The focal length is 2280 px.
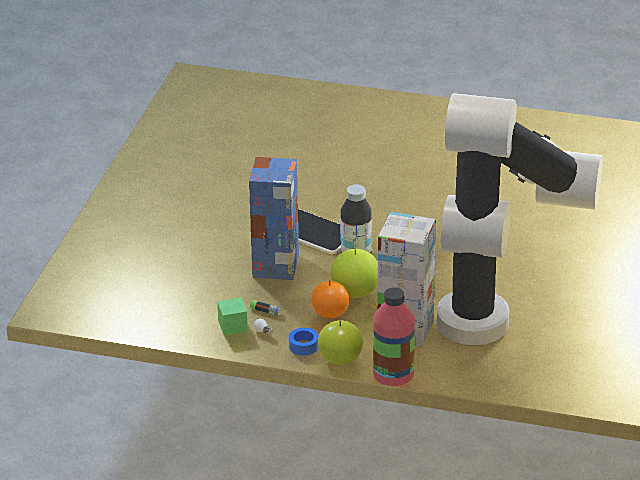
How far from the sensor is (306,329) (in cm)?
357.6

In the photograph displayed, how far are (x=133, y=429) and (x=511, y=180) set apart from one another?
3.101 ft

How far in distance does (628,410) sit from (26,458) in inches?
53.93

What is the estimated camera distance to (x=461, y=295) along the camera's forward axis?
3546mm

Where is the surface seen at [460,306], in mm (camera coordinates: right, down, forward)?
(219, 104, 3559)

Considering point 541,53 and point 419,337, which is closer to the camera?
point 419,337

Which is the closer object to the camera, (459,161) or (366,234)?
(459,161)

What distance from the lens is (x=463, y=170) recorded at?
3.433 metres

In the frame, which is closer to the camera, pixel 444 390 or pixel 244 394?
pixel 444 390

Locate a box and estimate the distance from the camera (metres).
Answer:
[409,266], 3.486 metres

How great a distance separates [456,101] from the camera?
11.141 feet

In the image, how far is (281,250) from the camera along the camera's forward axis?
3.687m

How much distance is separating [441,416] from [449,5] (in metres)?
1.650

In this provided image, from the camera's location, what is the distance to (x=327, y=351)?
3.499m

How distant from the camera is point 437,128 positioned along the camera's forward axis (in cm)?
410.0

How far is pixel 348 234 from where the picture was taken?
372.1 centimetres

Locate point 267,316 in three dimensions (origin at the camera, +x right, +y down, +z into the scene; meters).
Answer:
(-0.084, 0.122, 3.638)

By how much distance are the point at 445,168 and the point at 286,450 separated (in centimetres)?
69.2
